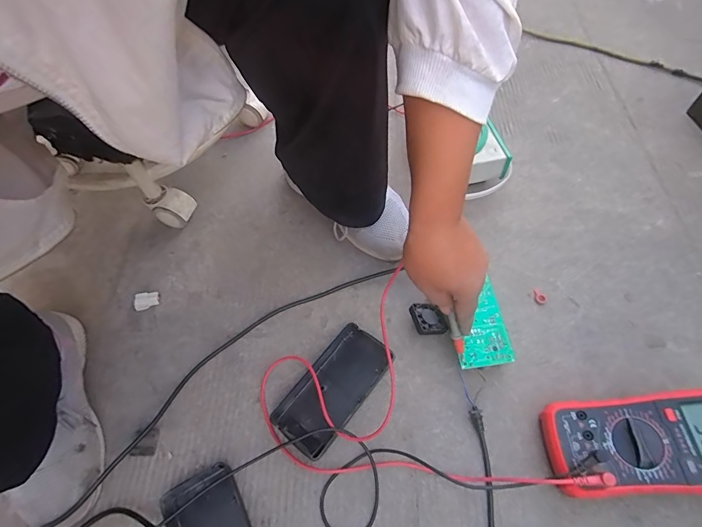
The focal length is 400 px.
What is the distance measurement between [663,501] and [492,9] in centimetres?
48.2

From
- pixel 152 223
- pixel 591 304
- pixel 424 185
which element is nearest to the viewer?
pixel 424 185

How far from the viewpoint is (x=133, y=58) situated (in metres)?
0.169

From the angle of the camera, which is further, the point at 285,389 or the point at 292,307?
the point at 292,307

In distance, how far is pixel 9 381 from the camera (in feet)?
1.181

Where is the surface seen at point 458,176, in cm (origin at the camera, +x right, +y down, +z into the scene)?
(8.4, -6.8, 30.9)

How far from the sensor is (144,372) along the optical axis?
1.606ft

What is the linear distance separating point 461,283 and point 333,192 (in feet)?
0.629

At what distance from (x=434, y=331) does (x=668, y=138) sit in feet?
1.777

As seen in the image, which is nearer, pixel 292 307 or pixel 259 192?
pixel 292 307

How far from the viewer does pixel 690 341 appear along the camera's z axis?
1.572ft

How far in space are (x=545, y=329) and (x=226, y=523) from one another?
16.64 inches

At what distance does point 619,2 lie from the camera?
33.86 inches

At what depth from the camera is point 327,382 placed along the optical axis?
0.469 meters

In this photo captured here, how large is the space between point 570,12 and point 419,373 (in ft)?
2.906

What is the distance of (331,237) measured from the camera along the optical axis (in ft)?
1.888

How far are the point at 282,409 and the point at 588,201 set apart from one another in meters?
0.526

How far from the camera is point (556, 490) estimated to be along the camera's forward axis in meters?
0.403

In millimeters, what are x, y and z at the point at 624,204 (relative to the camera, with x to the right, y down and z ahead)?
(408, -87, 587)

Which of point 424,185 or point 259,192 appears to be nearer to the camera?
point 424,185

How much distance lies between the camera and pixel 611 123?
0.671m

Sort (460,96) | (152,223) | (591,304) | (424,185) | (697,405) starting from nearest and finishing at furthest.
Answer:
1. (460,96)
2. (424,185)
3. (697,405)
4. (591,304)
5. (152,223)

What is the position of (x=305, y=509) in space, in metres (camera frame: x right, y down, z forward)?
(-0.047, 0.254, 0.409)
